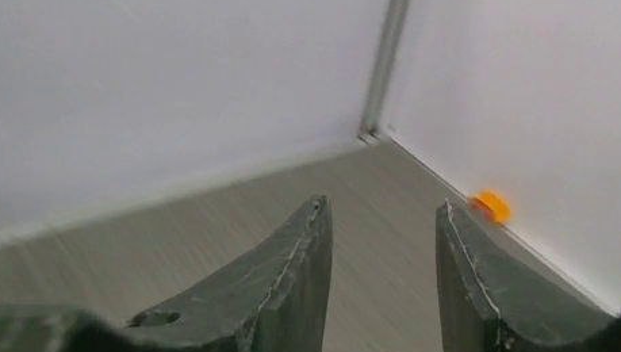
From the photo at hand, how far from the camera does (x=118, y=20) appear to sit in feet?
2.47

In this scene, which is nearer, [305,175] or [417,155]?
[305,175]

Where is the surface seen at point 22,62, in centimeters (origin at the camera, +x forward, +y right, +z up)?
(72.0, -32.9, 13.2)

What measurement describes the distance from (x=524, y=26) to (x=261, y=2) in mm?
386

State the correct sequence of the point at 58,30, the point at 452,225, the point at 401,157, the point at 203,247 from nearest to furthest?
the point at 452,225
the point at 58,30
the point at 203,247
the point at 401,157

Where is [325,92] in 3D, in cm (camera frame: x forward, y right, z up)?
(103.0, 2.9, 14.7)

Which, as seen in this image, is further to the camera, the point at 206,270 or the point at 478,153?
the point at 478,153

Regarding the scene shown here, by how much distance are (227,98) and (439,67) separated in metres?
0.35

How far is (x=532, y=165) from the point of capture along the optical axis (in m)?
0.86

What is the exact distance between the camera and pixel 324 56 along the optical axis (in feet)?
3.21

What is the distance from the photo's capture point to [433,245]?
2.777ft

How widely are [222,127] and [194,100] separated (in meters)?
0.08

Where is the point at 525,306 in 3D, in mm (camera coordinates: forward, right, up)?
(77, 29, -18)

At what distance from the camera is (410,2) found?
0.98 metres

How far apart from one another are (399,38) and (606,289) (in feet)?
1.76

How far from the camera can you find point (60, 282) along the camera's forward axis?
2.306 ft

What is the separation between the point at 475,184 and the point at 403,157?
5.45 inches

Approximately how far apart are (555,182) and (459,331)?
31.98 inches

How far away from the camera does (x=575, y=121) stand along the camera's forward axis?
78.6 centimetres

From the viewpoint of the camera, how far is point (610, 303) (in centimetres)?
80.3

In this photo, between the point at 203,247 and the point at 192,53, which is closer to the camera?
the point at 203,247

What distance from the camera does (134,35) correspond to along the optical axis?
775mm

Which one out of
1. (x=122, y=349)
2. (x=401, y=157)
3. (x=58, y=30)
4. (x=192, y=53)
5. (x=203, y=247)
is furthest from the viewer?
(x=401, y=157)
